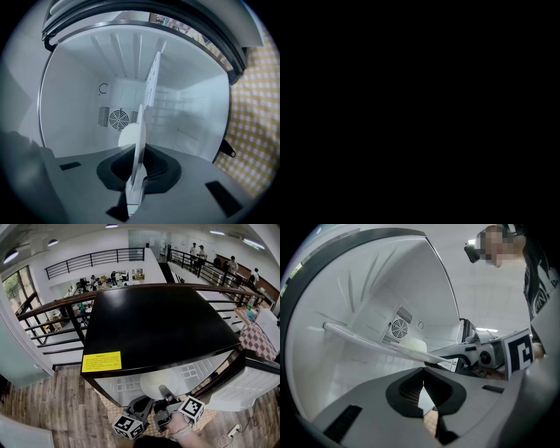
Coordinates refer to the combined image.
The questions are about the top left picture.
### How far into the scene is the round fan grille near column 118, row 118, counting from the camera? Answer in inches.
10.5 inches

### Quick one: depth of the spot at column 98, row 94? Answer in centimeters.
25.8 centimeters

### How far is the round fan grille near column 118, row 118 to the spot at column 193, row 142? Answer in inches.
11.2 inches

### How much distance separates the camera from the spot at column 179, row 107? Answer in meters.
0.264 meters

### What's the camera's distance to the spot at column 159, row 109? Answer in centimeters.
27.8 centimeters

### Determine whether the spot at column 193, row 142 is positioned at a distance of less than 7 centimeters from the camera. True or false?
false

